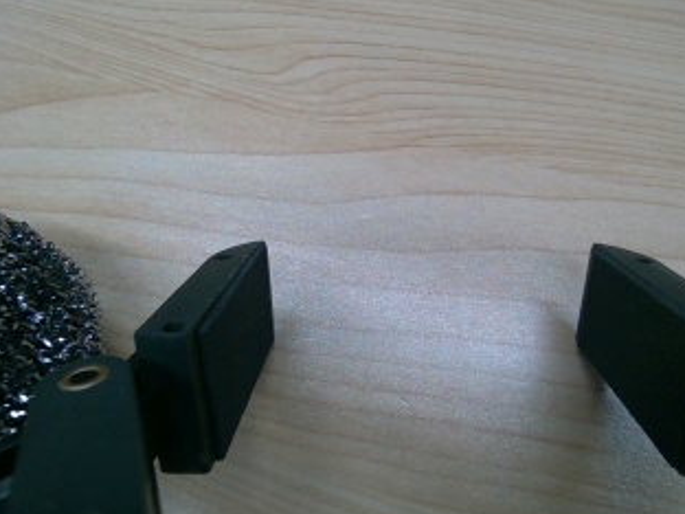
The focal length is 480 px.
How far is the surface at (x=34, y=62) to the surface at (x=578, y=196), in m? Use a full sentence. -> Measured in 3D, the distance from the surface at (x=34, y=62) to the surface at (x=578, y=196) is 0.168 m.
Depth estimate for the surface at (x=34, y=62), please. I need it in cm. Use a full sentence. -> The range from the camera to the surface at (x=34, y=62) is 15.7 cm.
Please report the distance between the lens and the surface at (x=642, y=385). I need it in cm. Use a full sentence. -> In camera coordinates, the surface at (x=642, y=385) has a depth of 7.2 cm.
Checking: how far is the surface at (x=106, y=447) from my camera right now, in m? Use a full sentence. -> The camera sees the surface at (x=106, y=447) at a depth of 0.052 m.
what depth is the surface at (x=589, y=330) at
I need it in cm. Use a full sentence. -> Measured from the camera, the surface at (x=589, y=330) is 9.2 cm away.
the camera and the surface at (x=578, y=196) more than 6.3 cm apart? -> Yes
